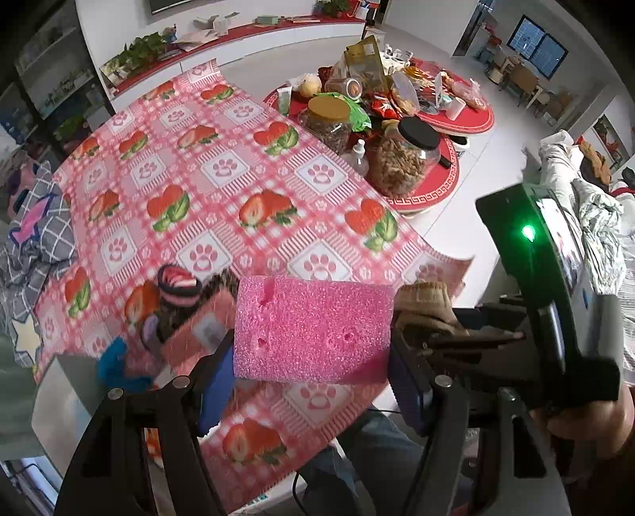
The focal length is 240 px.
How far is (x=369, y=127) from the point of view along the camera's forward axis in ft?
2.151

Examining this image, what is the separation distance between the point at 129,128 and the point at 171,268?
49.3cm

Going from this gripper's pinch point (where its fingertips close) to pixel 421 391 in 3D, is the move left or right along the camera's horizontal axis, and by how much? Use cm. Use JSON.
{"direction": "right", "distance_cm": 3.6}

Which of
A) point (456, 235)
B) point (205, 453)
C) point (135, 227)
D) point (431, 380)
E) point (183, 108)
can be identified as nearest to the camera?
point (431, 380)

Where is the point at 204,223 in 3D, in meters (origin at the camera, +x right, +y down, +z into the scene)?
(-0.173, -0.074, 0.361)

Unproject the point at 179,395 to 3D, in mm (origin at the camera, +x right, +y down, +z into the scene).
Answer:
(-44, 41, 64)

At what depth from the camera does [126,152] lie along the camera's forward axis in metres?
0.395

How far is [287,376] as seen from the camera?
0.318 feet

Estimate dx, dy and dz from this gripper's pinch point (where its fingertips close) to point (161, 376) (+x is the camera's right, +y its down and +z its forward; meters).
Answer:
(-0.176, 0.090, 0.096)

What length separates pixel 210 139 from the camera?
0.419m

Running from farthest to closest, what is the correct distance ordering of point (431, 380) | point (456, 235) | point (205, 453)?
point (456, 235) > point (205, 453) > point (431, 380)

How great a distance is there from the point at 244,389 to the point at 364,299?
26.5 cm

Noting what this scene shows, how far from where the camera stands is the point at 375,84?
69.6 cm

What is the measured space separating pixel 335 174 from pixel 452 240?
857 millimetres

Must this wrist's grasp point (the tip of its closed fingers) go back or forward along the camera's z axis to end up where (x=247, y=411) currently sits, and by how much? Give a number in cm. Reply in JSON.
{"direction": "forward", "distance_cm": 15.0}

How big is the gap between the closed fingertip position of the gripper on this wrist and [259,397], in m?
0.221

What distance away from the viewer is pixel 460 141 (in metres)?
0.940

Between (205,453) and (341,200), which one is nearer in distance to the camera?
(205,453)

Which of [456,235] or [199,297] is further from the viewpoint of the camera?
[456,235]

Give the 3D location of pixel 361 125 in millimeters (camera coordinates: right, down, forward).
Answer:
(149, -436, 631)

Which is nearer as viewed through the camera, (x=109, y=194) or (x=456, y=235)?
(x=109, y=194)

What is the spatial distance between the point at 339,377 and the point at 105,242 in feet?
1.521

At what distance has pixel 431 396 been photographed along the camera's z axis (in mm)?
65

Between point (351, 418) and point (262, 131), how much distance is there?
1.706 ft

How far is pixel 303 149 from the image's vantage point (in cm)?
42.6

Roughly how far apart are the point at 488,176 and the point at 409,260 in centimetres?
144.6

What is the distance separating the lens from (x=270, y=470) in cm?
23.9
